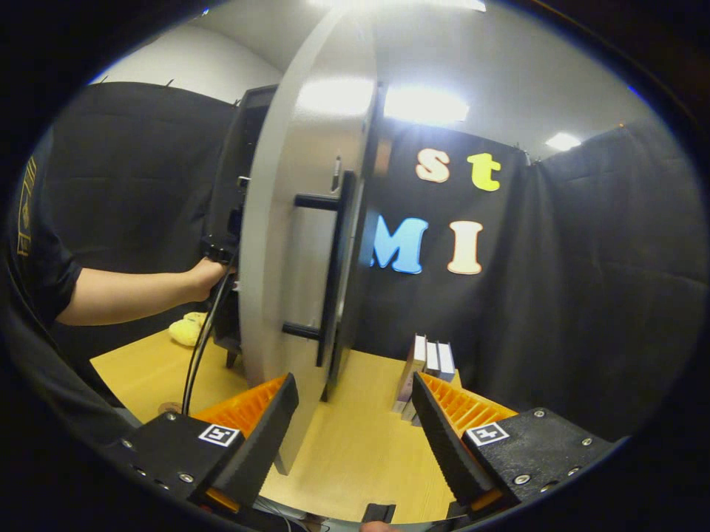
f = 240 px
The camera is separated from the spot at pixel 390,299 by 106 centimeters.
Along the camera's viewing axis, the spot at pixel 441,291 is 104 centimeters out.
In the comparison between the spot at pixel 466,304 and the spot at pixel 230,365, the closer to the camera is the spot at pixel 230,365.
